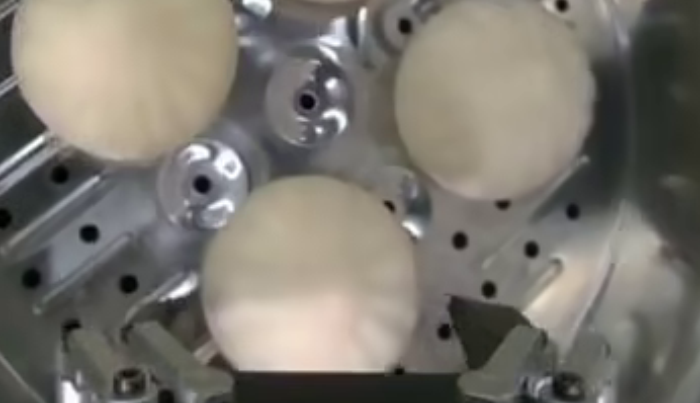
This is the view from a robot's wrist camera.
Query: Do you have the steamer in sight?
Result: Yep
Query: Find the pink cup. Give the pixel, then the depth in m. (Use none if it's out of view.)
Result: none
